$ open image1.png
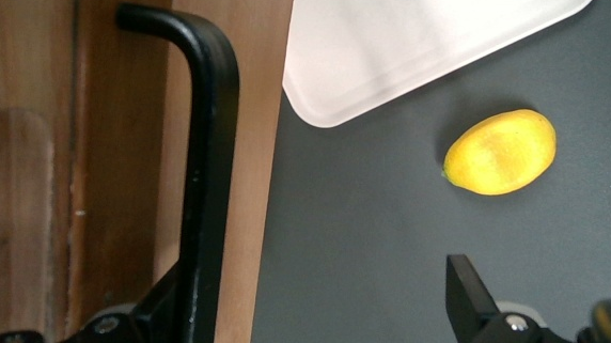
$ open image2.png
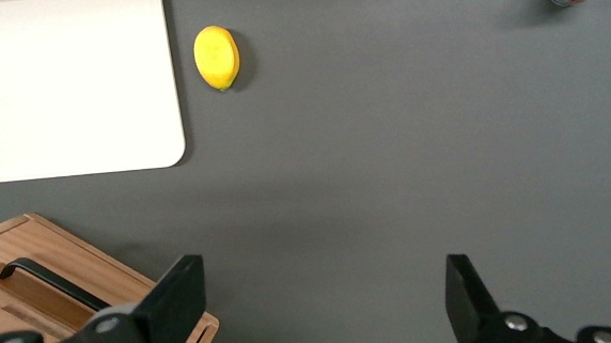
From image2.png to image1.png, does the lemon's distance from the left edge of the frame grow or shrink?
grow
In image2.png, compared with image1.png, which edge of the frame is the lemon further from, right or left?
right
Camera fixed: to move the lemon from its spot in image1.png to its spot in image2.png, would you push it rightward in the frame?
no
